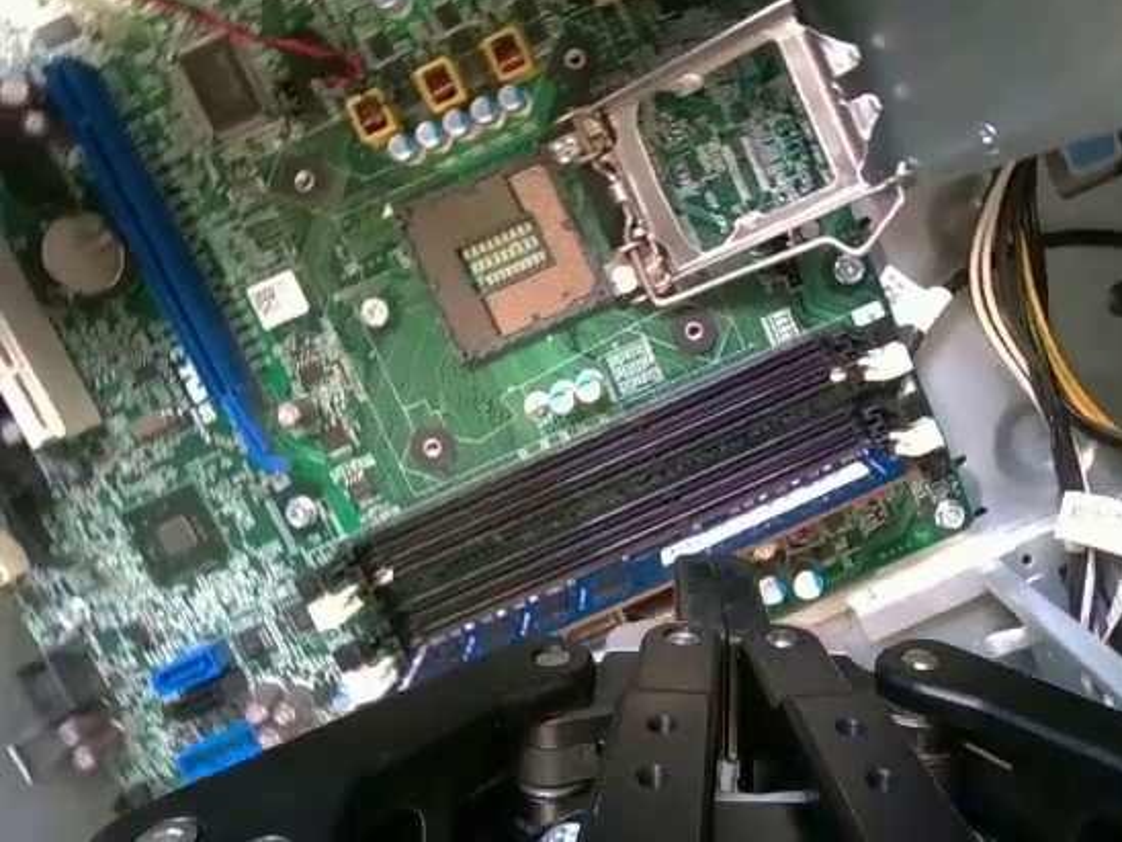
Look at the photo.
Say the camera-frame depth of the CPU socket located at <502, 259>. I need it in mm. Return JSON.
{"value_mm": 206}
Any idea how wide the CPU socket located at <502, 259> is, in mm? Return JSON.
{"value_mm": 39}
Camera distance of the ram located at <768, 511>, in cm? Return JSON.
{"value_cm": 19.2}
